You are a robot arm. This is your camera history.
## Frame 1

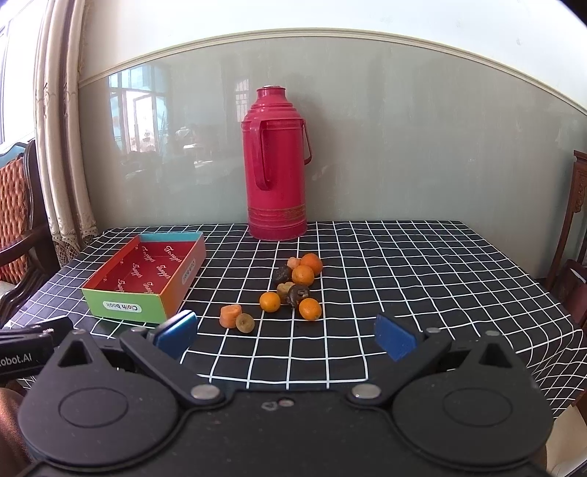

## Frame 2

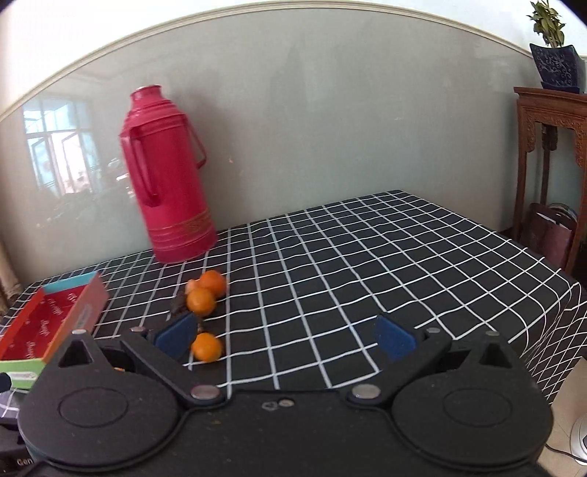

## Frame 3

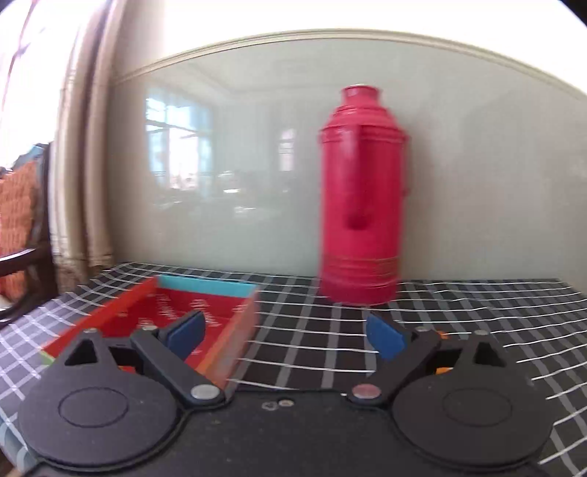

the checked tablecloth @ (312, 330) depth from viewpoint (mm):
349
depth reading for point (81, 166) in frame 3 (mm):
523
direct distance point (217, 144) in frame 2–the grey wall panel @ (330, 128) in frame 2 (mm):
267
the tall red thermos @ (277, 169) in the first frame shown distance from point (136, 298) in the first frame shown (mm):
382
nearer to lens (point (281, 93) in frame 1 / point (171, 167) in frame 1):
point (281, 93) in frame 1
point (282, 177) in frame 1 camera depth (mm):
580
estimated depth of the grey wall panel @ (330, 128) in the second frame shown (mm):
606
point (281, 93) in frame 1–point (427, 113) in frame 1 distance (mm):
412
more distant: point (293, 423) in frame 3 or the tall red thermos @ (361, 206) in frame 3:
tall red thermos @ (361, 206) in frame 3
